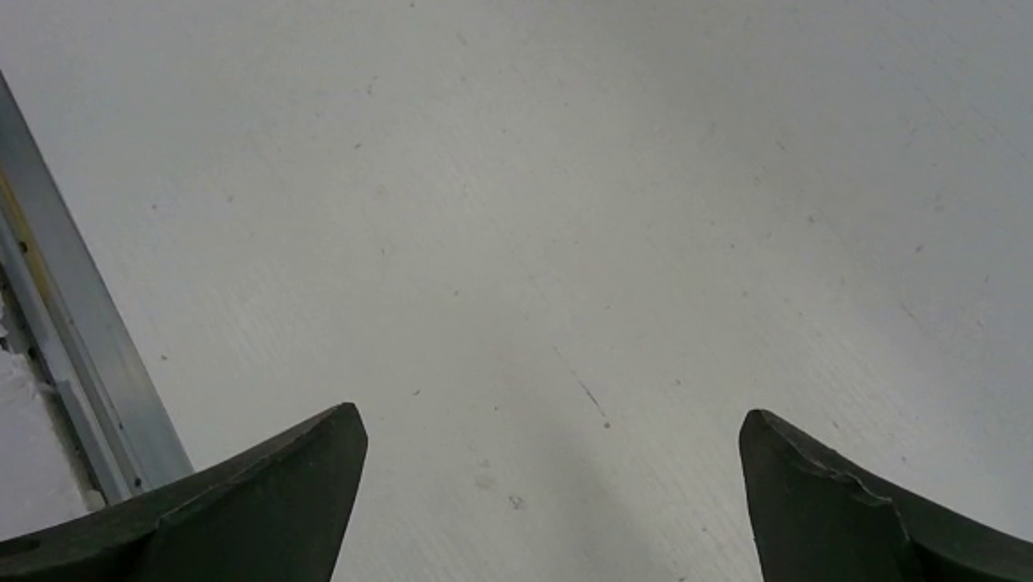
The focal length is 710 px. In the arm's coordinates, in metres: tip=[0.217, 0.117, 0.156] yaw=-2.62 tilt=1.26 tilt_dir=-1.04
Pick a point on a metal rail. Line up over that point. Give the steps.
Metal rail: at (71, 354)
Where the gripper would land: (578, 519)
Gap right in the image ≈ -0.233 m
Gap up in the image ≈ 0.074 m
Image right, in the arm's axes = (cos(yaw), sin(yaw)) = (cos(-2.62), sin(-2.62)) = (-0.867, -0.498)
Image up, in the arm's axes = (-sin(yaw), cos(yaw)) = (0.498, -0.867)
Move = gap right * image right + gap up * image up = -0.233 * (-0.867, -0.498) + 0.074 * (0.498, -0.867) = (0.239, 0.052) m
Goal = tip + move = (0.217, 0.117) + (0.239, 0.052) = (0.456, 0.169) m
Length of the move = sqrt(0.239^2 + 0.052^2) = 0.245 m
Already lined up (within 0.02 m)? 0.245 >= 0.02, so no
